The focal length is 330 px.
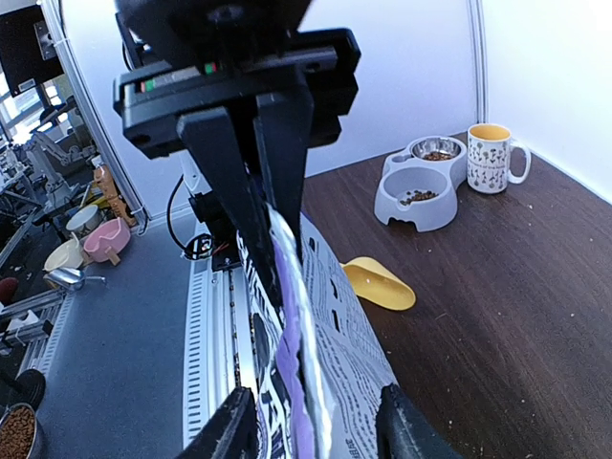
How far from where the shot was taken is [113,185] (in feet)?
2.423

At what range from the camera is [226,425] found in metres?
0.069

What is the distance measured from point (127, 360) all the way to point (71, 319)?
9.66 inches

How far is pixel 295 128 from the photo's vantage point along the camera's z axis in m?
0.113

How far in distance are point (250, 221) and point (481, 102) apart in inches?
37.48

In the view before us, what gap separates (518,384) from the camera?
0.295 m

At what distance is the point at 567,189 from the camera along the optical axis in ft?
1.733

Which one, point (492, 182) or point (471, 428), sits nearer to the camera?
point (471, 428)

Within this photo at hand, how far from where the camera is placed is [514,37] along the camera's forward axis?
0.598 metres

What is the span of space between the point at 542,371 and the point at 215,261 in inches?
22.01

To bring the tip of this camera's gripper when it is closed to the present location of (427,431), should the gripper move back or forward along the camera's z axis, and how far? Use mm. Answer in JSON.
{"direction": "back", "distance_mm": 30}

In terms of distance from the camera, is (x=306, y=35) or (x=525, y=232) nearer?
(x=306, y=35)

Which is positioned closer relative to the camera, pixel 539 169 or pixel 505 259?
pixel 505 259

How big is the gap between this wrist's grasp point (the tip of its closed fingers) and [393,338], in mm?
336

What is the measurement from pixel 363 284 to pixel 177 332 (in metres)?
0.308

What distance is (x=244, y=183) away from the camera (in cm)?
11.3

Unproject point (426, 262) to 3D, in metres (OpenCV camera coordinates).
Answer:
(0.181, 0.055, 0.488)

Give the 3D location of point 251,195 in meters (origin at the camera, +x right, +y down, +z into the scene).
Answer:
(-0.021, -0.012, 0.117)

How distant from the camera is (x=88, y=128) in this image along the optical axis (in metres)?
0.633

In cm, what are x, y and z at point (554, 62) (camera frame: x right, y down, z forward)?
(54.3, -36.8, 51.8)

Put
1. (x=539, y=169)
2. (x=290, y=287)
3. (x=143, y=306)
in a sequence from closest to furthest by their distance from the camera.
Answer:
(x=290, y=287), (x=143, y=306), (x=539, y=169)

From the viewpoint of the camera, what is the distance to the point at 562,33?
0.458 m

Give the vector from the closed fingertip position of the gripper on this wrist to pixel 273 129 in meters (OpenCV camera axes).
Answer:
(-0.015, -0.089, 0.019)

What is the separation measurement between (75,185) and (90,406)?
1.138 meters

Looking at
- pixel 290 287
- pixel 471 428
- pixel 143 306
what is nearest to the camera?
pixel 290 287

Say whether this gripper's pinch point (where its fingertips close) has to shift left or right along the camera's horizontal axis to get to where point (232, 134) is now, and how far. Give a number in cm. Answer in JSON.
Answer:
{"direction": "left", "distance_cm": 2.9}

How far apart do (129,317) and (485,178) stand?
0.726 meters
